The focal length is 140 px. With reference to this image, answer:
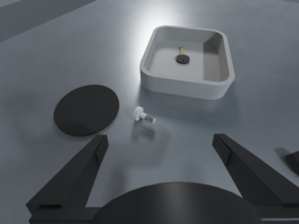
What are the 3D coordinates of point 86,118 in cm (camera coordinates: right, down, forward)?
(-8.8, 0.9, 19.3)

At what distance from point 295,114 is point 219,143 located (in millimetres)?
176

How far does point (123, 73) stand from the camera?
0.25 meters

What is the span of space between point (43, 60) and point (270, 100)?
416 mm

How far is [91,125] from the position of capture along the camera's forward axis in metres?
0.19

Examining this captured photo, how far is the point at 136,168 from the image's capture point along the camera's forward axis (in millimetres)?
159

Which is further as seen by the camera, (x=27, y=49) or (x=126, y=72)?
(x=27, y=49)

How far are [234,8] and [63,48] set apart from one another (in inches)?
19.80

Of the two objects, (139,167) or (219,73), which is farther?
(219,73)

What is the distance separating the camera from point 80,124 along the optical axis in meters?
0.19

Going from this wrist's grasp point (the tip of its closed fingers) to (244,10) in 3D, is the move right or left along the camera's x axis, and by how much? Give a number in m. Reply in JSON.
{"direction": "right", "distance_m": 0.279}

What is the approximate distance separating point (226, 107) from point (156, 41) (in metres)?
0.20

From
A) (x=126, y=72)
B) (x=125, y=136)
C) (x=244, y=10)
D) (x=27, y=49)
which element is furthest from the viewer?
(x=244, y=10)

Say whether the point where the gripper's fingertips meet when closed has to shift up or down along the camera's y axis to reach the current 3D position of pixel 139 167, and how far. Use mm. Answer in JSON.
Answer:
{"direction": "down", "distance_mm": 38}

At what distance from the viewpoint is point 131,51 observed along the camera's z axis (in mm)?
297

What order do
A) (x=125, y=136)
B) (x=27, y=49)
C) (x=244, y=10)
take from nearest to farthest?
(x=125, y=136) < (x=27, y=49) < (x=244, y=10)

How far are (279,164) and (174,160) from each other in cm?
12.1

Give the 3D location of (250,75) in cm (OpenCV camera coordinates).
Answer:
(18.3, -6.6, 25.0)

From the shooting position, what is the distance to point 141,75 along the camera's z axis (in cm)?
22.2

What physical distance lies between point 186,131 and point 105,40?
0.930ft

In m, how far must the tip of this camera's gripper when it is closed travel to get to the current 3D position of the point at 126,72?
0.17

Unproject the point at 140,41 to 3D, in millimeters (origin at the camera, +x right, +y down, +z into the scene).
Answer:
(-21, -164, 320)

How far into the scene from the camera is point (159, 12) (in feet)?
1.36

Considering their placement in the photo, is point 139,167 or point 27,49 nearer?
point 139,167

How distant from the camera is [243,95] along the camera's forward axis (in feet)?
0.73

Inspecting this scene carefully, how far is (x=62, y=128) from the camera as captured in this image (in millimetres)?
185

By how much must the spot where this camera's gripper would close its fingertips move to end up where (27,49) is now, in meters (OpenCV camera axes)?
(-0.275, -0.161, 0.171)
